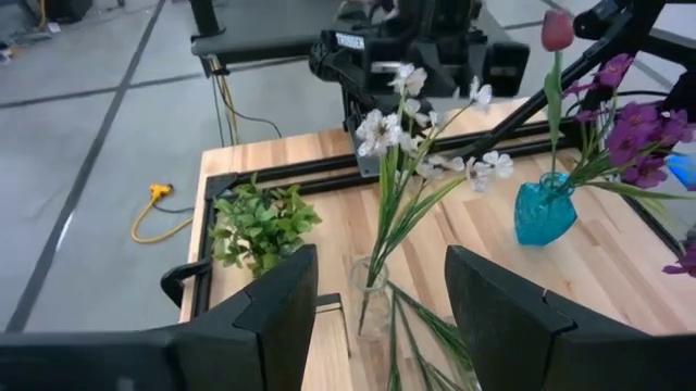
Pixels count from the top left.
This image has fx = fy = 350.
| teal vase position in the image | <545, 212> |
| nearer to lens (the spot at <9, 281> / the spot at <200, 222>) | The spot at <200, 222> |
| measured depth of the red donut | Not in frame |
